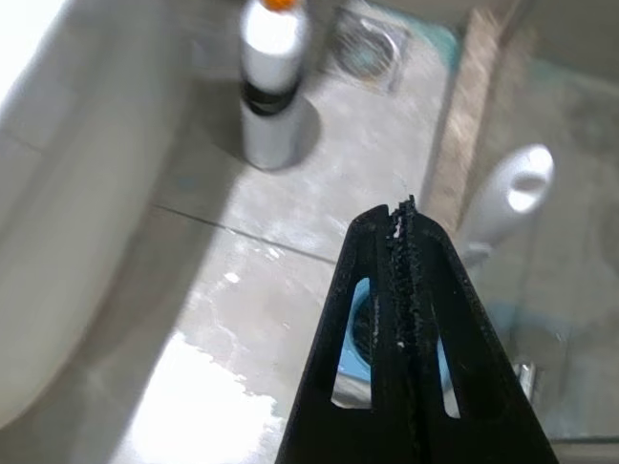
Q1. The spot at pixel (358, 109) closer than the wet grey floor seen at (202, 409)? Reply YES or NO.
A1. NO

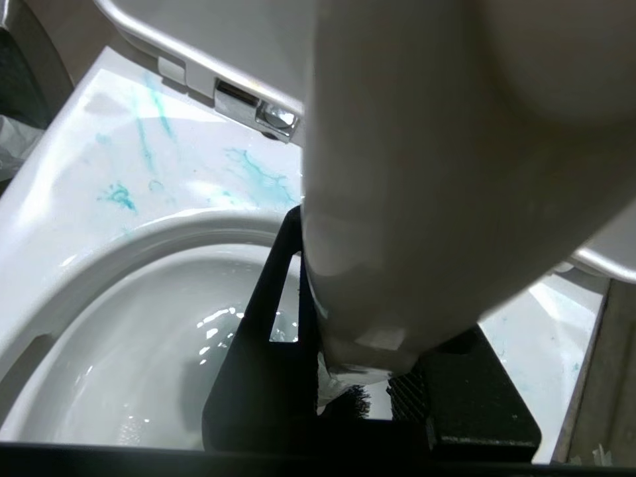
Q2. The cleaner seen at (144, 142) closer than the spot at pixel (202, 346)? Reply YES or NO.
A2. YES

